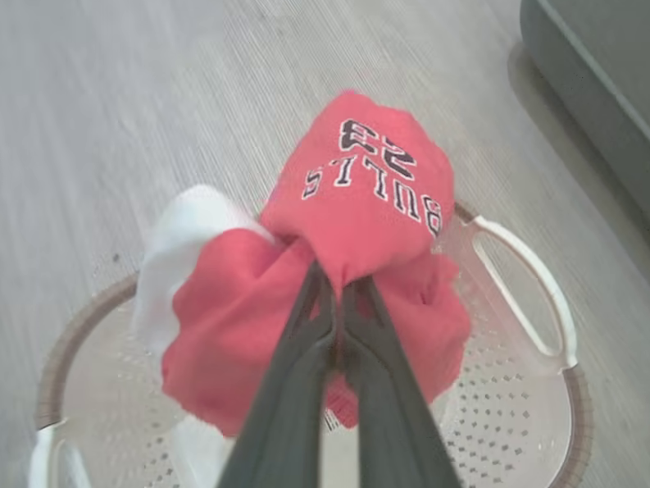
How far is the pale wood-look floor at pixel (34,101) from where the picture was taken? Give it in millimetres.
455 millimetres

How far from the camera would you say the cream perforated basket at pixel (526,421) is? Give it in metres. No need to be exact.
0.27 metres

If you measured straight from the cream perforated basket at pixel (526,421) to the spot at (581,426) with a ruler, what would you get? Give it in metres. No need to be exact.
0.04 metres

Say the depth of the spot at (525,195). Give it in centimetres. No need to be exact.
50 centimetres

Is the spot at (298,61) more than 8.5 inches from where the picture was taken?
Yes

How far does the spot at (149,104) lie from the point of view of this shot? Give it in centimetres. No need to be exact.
47 centimetres

